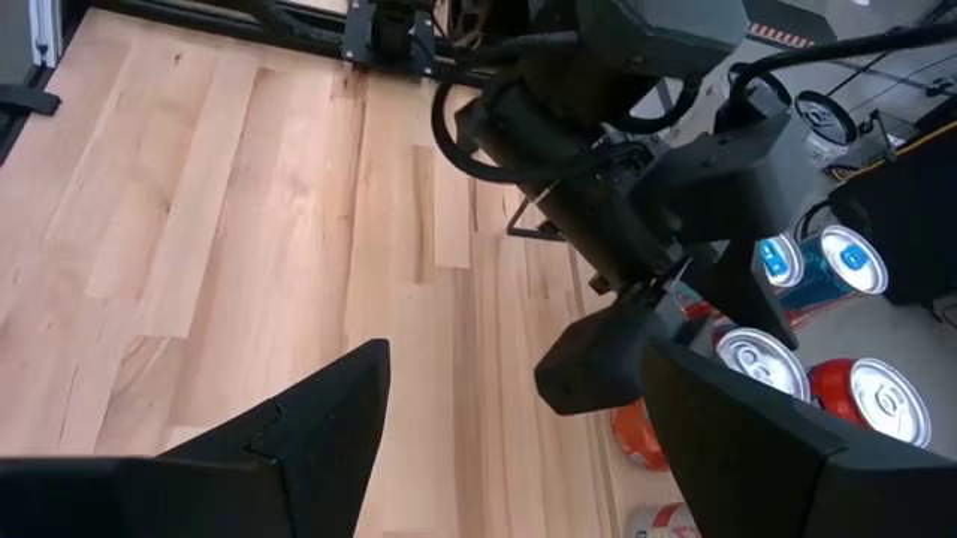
(1) An instruction says 'move ___ from the white can @ [669, 514] to reach the red can @ [862, 390]' in the camera's view. Which word would make it wrong, right or left?
Solution: left
(2) Which way, rightward or leftward in the camera's view, must the red can @ [862, 390] be slid to knock into the white can @ [669, 514]?
Solution: leftward
(3) Which way should I slide the crop box to centre the silver can @ [755, 356], right or left?
Solution: right
